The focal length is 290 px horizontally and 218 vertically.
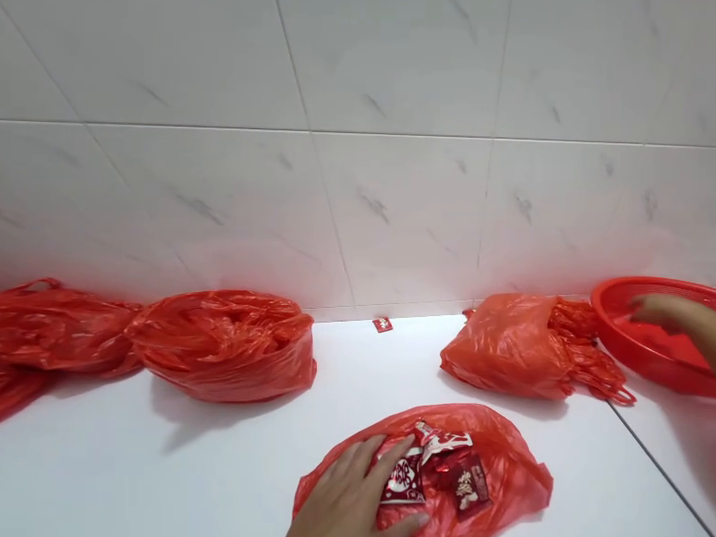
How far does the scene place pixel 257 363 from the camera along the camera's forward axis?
424 millimetres

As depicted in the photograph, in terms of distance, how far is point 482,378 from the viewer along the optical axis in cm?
39.0

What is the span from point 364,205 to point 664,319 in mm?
524

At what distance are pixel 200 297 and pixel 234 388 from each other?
22.5 cm

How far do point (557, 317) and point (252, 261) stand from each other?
21.52 inches

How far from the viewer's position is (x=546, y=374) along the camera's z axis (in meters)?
0.309

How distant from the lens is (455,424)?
36.9 cm

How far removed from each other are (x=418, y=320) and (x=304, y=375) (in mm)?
275

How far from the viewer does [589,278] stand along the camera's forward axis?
0.536 meters

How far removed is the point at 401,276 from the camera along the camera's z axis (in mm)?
592

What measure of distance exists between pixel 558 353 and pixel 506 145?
39.9 cm

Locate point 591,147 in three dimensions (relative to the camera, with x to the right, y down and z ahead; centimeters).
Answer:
(35.4, -25.5, 37.5)

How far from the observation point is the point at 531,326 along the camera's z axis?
0.364 m

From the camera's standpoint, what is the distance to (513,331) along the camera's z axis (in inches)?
14.54

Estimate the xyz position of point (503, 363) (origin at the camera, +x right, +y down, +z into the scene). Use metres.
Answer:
(0.190, 0.171, 0.349)

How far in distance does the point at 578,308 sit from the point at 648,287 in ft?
0.782

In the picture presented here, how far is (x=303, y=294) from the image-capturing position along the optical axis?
0.650 metres

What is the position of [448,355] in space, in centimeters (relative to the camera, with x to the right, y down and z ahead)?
(13.4, 17.7, 42.2)
